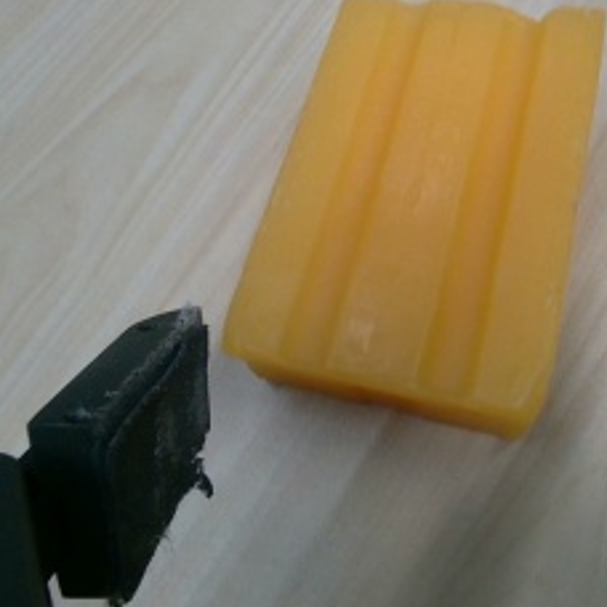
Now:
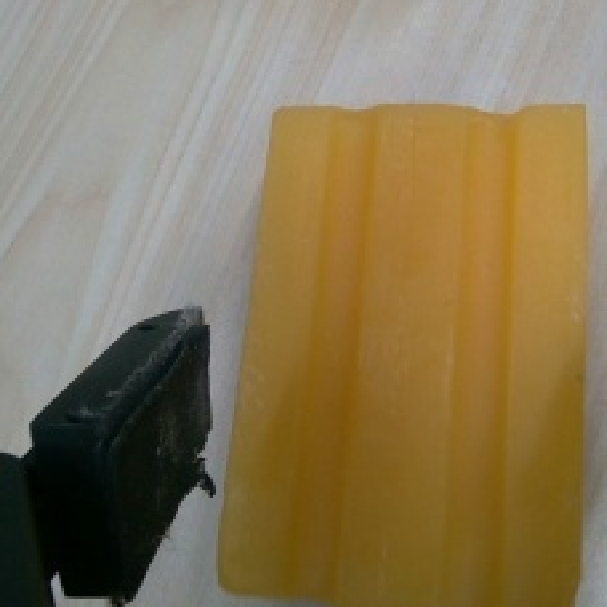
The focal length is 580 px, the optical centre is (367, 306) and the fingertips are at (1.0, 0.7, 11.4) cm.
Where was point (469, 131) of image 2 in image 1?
[503, 33]
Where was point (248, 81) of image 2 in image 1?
[323, 9]
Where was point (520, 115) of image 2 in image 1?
[548, 19]
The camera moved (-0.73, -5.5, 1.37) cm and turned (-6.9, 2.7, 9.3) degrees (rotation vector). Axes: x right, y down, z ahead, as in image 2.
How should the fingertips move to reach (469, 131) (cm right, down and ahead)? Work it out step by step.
Match in image 1: (503, 33)
Lens distortion: small
Corrected for the turn = (503, 33) rotated by (6.9, -2.7, -9.3) degrees = (429, -73)
Disparity in y = -73 - 131 = -204 px
Pixels from centre = -73 - 306 = -379 px
Depth = (focal length * move down - pixels from centre * move ahead) / disparity = (580 * (-5.5) - (-379) * 1.37) / (-204) = (-3190 - (-519.23)) / (-204) = -2670.77 / (-204) = 13.1 cm
Right of the camera = (x - centre x) * depth / focal length = (469 - 367) * 13.1 / 580 = 2.3 cm
Down from the camera = (y - centre y) * depth / focal length = (131 - 306) * 13.1 / 580 = -4.0 cm
From the fingertips = (right, down, depth) - fingertips = (2.3, -4.0, 13.1) - (1.0, 0.7, 11.4) = (1.3, -4.7, 1.7) cm
Would the fingertips close on that exact spot? no
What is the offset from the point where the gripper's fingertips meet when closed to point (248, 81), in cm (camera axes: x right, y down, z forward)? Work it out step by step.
Match in image 1: (323, 9)
Lens distortion: small
Corrected for the turn = (323, 9) rotated by (6.9, -2.7, -9.3) degrees = (234, -73)
Disparity in y = -73 - 81 = -154 px
Pixels from centre = -73 - 306 = -379 px
Depth = (focal length * move down - pixels from centre * move ahead) / disparity = (580 * (-5.5) - (-379) * 1.37) / (-154) = (-3190 - (-519.23)) / (-154) = -2670.77 / (-154) = 17.3 cm
Right of the camera = (x - centre x) * depth / focal length = (248 - 367) * 17.3 / 580 = -3.5 cm
Down from the camera = (y - centre y) * depth / focal length = (81 - 306) * 17.3 / 580 = -6.7 cm
From the fingertips = (right, down, depth) - fingertips = (-3.5, -6.7, 17.3) - (1.0, 0.7, 11.4) = (-4.5, -7.4, 5.9) cm
Would the fingertips close on that exact spot? no
